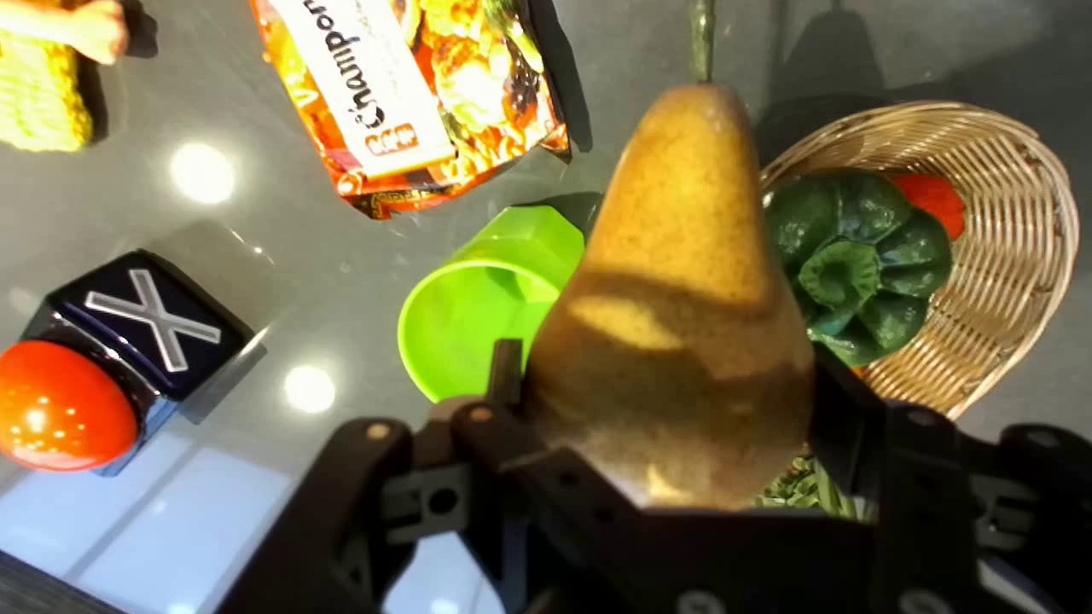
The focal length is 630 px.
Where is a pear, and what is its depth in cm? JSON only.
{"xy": [672, 361], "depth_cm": 12.7}
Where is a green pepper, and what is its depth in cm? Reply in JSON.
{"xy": [862, 246], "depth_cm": 24.2}
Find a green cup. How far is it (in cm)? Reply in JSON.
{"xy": [483, 299], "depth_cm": 36.8}
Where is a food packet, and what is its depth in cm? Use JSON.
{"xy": [415, 79], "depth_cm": 30.8}
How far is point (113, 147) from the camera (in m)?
0.392
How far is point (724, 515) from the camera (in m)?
0.096
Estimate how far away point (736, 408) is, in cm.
12.7
